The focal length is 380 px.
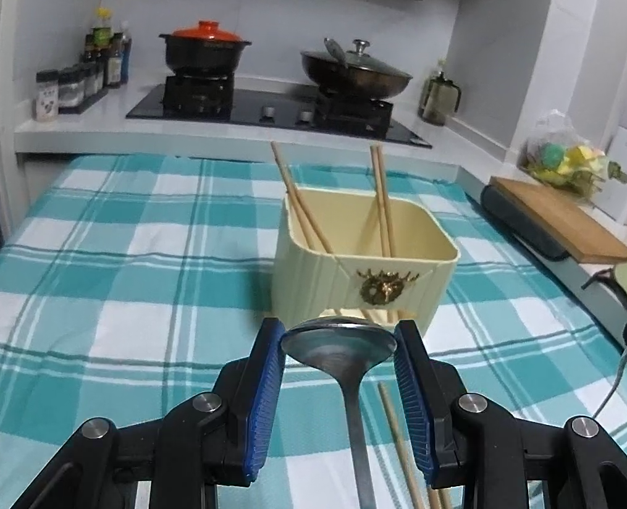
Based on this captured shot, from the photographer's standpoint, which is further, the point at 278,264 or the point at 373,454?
the point at 278,264

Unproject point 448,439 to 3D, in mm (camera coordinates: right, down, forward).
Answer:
(27, 39, 69)

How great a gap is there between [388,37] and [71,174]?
1.109 metres

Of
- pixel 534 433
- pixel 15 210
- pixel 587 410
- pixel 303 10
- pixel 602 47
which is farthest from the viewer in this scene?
pixel 303 10

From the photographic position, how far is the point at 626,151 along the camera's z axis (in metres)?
0.733

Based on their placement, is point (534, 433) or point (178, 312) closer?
point (534, 433)

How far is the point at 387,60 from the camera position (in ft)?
4.018

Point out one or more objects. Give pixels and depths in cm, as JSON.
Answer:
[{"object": "cream utensil holder", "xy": [340, 282], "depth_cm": 31.8}, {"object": "steel spoon", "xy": [359, 443], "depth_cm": 11.0}]

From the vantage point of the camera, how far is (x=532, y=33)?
81.0 cm

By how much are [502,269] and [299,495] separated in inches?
19.06

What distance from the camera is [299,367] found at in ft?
1.165

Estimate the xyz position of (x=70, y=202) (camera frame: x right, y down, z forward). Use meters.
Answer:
(-0.390, -0.076, 0.517)

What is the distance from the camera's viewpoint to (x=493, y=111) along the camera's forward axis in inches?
40.01

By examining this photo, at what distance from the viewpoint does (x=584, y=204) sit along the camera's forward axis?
0.830m

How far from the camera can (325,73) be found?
899mm

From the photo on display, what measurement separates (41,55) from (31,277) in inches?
24.59

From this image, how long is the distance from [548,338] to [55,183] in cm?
82.1

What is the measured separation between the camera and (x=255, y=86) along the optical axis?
3.859 ft
